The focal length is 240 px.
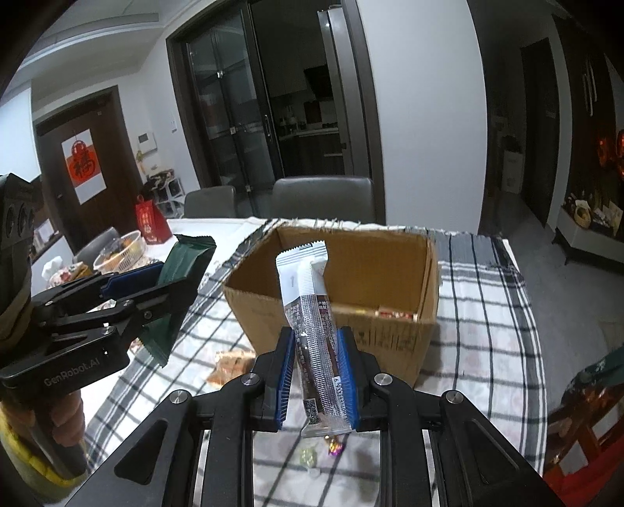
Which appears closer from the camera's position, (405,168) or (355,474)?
(355,474)

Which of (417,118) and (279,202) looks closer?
(279,202)

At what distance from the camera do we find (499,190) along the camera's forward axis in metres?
2.471

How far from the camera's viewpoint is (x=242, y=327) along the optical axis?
1.000 ft

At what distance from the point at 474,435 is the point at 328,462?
0.246 meters

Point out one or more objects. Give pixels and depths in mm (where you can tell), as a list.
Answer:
- green packet [183,269]: 144 mm
- orange packet [231,365]: 315 mm
- long white-and-brown snack bar [314,324]: 116 mm
- white basket [119,247]: 769 mm
- checked tablecloth [487,319]: 327 mm
- box floor [369,310]

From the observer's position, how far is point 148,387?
0.320 meters

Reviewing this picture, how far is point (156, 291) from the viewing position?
11.7 centimetres

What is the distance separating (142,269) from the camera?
0.149m

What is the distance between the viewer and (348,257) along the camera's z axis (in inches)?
13.83

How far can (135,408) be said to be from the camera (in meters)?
0.282

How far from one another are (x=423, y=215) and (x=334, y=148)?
2309 millimetres

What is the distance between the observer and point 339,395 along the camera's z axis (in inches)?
3.93

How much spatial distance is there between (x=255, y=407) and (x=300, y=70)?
397.2 centimetres

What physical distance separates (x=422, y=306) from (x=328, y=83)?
145.31 inches

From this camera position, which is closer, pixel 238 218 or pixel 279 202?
pixel 279 202

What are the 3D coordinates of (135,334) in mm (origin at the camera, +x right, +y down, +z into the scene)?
(-93, 34, 95)

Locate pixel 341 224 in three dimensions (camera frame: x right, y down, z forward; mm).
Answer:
(74, -124, 669)
